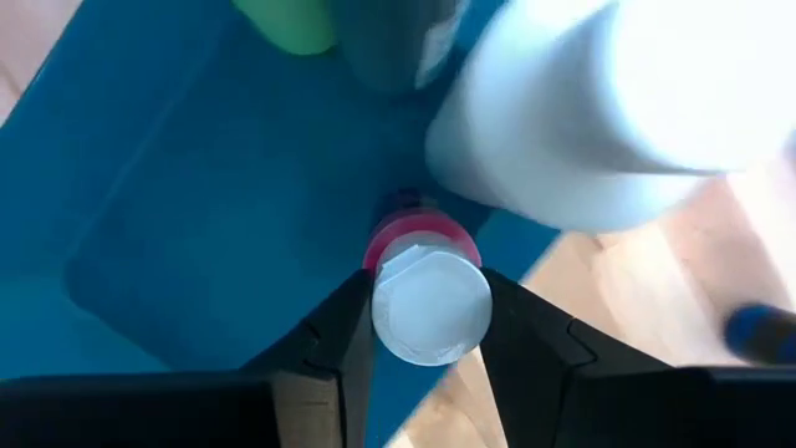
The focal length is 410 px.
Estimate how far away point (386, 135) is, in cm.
21.0
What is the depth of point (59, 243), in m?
0.204
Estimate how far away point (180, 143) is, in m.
0.212
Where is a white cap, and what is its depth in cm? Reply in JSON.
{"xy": [432, 296], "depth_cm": 8.8}
